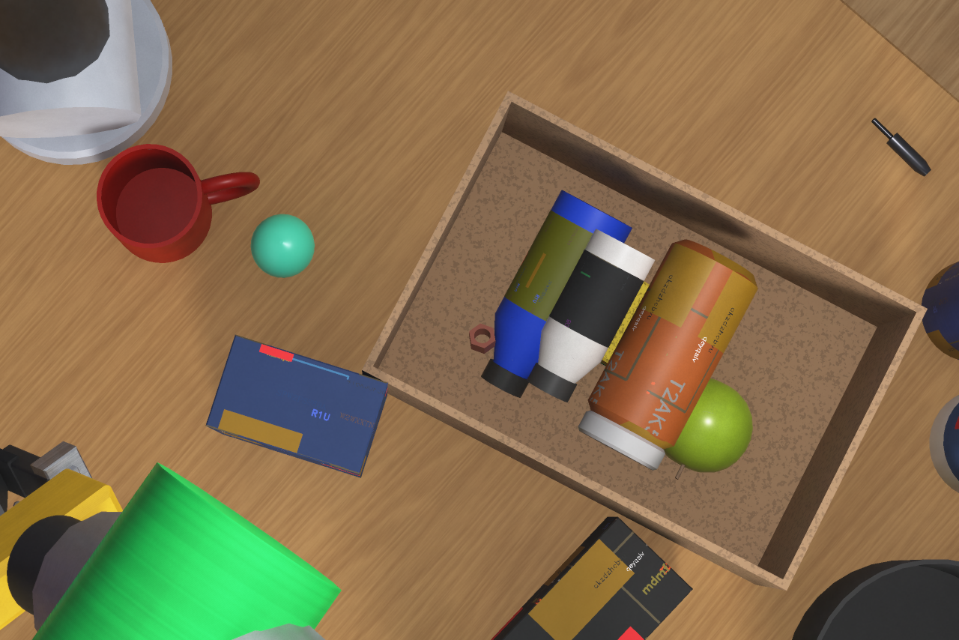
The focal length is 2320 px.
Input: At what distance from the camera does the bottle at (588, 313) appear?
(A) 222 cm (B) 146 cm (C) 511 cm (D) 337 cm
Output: B
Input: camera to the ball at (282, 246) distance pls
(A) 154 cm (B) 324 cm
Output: A
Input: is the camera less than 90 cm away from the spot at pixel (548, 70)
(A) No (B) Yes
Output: A
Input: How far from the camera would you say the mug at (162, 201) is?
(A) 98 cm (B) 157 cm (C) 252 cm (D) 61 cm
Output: B
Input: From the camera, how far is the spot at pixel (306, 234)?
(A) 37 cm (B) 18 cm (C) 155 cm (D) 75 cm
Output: C
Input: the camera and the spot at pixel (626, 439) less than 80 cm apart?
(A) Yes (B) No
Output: B
